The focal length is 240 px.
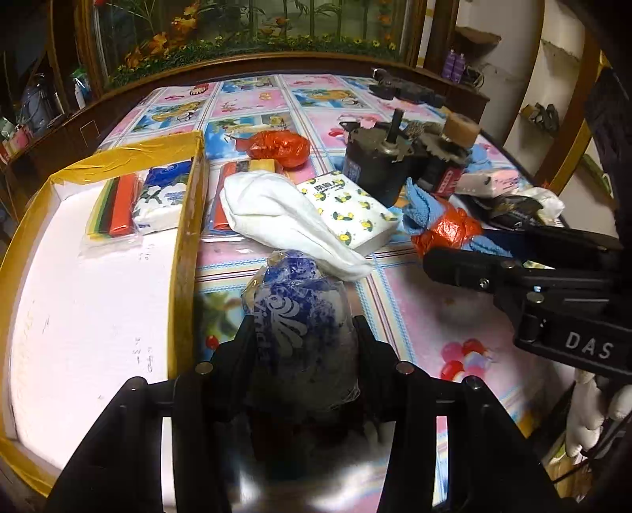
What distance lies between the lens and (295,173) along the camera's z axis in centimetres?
22.6

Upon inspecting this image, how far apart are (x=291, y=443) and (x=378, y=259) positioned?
0.441ft

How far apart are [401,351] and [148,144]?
0.292 meters

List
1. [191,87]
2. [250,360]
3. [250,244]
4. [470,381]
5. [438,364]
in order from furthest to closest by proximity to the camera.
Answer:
[191,87]
[250,244]
[438,364]
[250,360]
[470,381]

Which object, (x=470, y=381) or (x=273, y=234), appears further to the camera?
(x=273, y=234)

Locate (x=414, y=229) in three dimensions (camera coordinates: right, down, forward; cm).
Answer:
(5.8, -1.6, 11.8)

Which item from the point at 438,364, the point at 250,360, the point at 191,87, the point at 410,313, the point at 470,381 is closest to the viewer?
the point at 470,381

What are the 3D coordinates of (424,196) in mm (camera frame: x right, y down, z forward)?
(61, -32, 111)

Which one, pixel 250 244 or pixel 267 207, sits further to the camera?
pixel 250 244

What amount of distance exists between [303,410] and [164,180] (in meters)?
0.195

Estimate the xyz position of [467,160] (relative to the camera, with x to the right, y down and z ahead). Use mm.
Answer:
(158, -96, 182)

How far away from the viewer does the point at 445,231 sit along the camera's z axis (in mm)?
109

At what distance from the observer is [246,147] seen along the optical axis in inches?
8.26

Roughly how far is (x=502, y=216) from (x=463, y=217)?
0.136 metres

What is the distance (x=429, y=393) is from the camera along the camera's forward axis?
0.202 ft

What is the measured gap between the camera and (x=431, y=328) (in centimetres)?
14.2

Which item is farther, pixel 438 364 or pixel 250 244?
pixel 250 244

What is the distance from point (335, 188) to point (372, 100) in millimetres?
356

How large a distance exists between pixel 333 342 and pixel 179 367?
0.070 m

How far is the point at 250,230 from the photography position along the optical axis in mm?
146

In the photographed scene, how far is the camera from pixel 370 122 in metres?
0.317

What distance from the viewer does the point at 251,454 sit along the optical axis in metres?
0.096

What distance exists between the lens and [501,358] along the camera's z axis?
0.126 meters
